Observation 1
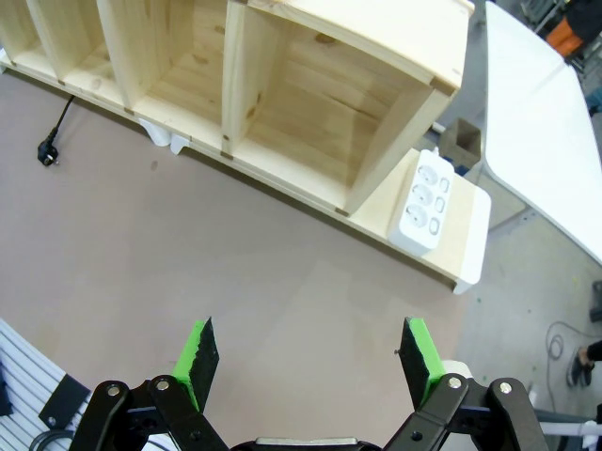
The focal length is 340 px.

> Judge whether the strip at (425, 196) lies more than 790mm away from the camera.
No
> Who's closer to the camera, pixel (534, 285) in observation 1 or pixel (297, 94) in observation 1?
Pixel (297, 94) in observation 1 is closest.
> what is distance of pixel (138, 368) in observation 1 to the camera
Roughly 413mm.
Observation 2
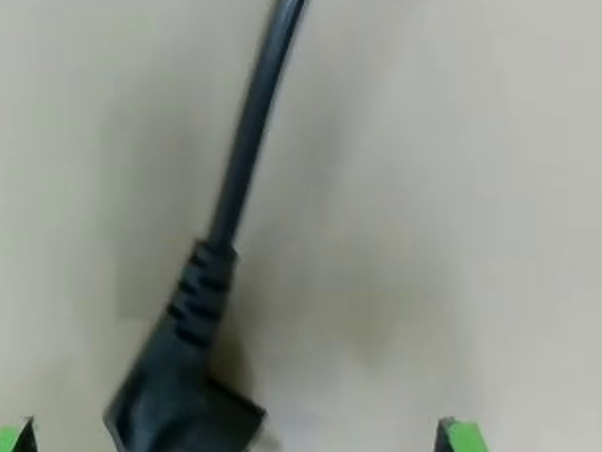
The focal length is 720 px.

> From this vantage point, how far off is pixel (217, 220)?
Pixel (217, 220) sits about 166mm away.
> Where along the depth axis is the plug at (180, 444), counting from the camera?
Maybe 160mm.
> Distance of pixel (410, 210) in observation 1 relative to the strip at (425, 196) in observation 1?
Roughly 42mm.
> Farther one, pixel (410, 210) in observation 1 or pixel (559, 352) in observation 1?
Pixel (559, 352) in observation 1, it's more distant.
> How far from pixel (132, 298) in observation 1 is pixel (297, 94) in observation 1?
418mm or so.
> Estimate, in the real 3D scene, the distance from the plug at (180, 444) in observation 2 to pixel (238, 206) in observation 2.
Best guess: 58mm.
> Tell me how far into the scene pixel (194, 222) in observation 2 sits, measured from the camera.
I'd say 181mm.
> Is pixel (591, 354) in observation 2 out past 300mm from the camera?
No
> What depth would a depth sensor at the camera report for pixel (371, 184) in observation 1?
The camera is 410mm from pixel (371, 184) in observation 1.
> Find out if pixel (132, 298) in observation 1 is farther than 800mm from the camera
No
